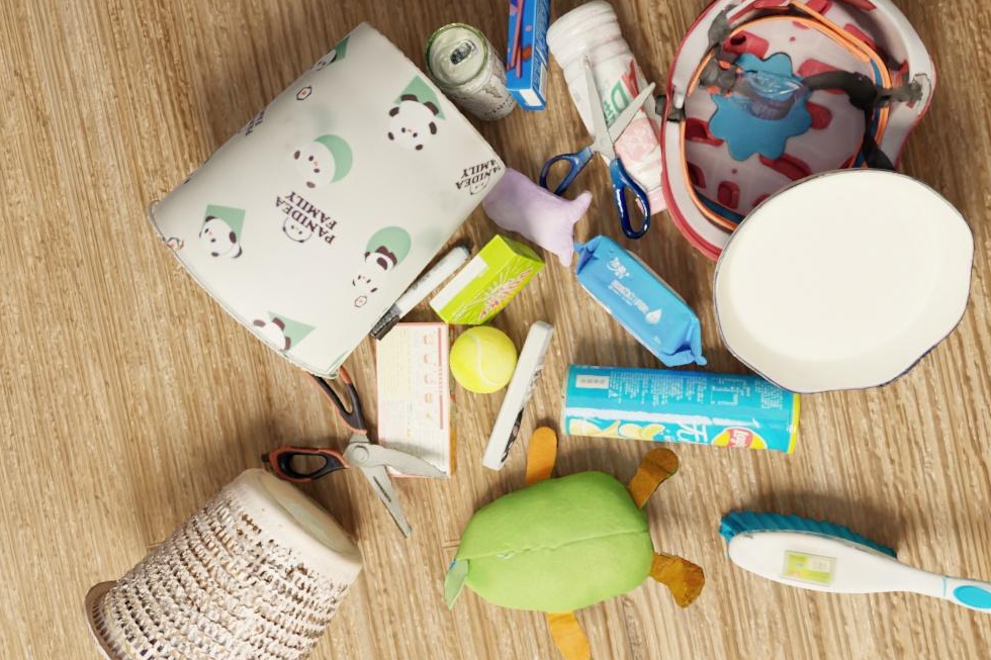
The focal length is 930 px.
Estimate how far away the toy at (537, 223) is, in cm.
89.0
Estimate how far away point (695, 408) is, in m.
0.83
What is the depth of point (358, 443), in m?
0.93
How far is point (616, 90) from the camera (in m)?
0.83
